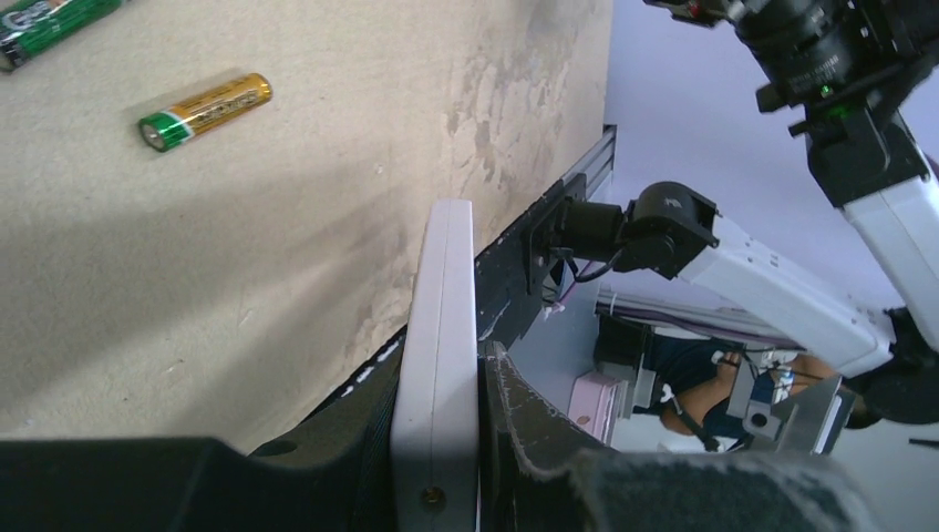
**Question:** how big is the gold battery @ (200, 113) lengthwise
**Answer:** 4.3 centimeters

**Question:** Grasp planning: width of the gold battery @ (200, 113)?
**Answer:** 1.0 centimeters

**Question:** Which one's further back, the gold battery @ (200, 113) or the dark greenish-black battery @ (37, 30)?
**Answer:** The gold battery

